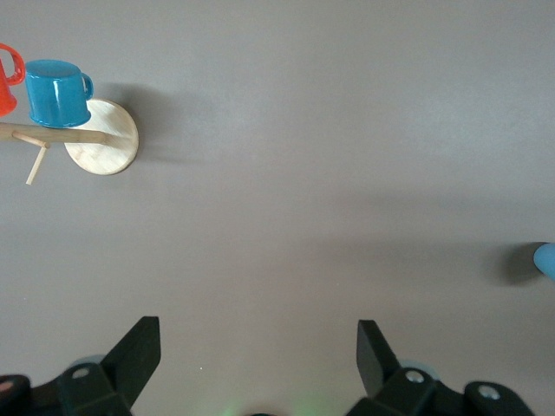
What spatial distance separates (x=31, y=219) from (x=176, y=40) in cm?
42.9

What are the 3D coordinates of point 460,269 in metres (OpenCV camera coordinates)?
(0.334, 0.108, 0.620)

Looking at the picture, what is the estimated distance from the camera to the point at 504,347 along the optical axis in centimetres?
64.6

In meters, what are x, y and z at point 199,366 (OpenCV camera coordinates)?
(-0.164, 0.312, 0.675)

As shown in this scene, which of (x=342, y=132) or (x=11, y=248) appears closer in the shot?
(x=342, y=132)

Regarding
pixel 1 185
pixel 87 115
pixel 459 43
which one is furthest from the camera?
pixel 1 185

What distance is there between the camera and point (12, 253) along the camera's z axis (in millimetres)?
643

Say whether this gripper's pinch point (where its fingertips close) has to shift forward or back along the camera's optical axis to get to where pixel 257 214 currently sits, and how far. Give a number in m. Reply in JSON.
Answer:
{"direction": "forward", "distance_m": 0.448}

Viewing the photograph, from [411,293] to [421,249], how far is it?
8.8cm

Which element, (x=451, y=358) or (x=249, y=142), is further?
(x=451, y=358)

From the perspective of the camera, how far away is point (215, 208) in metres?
0.613

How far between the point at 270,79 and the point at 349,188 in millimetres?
233

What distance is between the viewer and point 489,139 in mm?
575

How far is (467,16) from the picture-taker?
54.0 centimetres

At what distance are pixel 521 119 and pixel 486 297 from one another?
32.6 cm

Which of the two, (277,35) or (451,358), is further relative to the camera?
(451,358)

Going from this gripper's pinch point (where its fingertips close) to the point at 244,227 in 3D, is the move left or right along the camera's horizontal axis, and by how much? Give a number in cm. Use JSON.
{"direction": "left", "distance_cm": 5.4}

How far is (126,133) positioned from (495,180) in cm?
65.3

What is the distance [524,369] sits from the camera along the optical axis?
65.3 cm

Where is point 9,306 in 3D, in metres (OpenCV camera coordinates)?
(-0.539, 0.188, 0.663)

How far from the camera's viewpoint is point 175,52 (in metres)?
0.565

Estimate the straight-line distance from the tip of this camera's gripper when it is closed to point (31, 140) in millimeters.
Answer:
374

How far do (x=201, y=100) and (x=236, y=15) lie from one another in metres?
0.149

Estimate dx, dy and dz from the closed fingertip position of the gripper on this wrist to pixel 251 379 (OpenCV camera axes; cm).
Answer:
(-4.9, 27.7, 51.3)

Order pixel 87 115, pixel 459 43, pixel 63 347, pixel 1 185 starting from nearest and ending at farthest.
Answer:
pixel 87 115 → pixel 459 43 → pixel 1 185 → pixel 63 347

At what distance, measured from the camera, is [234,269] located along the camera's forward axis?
634 millimetres

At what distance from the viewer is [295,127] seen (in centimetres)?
58.2
